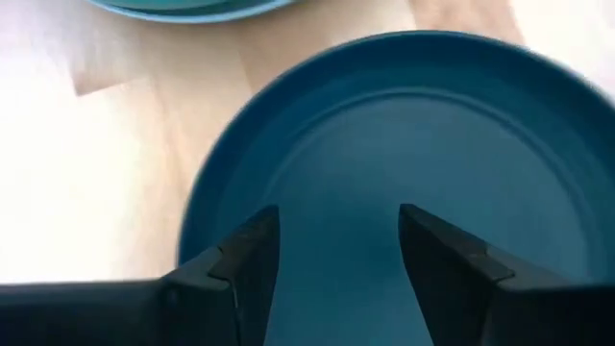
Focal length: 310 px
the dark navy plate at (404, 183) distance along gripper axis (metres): 0.04
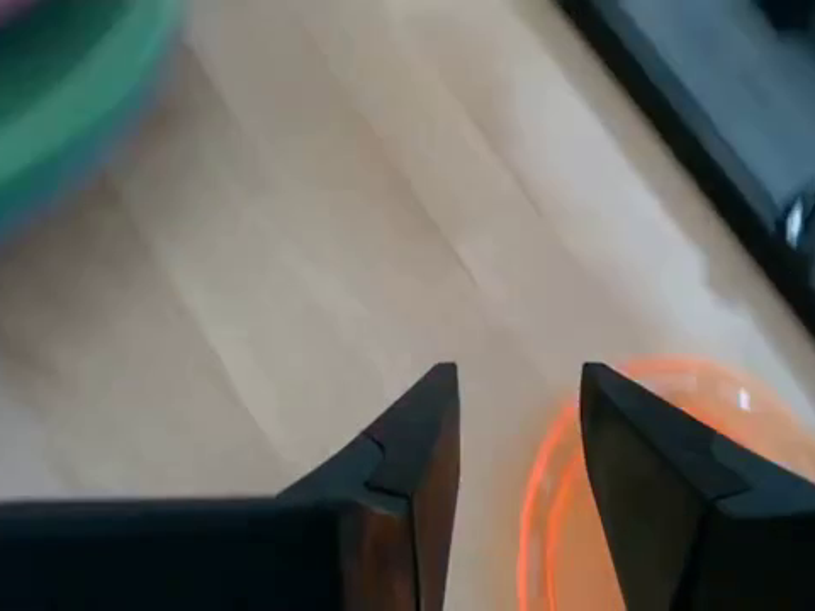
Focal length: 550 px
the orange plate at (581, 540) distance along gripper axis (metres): 0.06
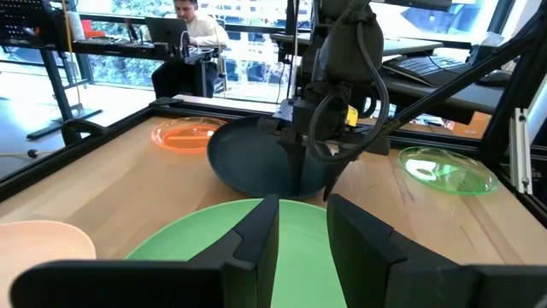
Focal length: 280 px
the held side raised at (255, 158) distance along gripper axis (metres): 0.32
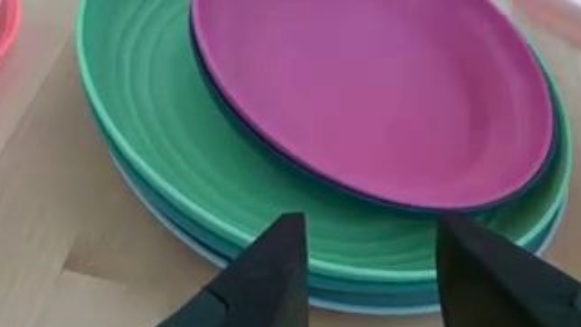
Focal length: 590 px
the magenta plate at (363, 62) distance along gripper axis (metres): 0.21
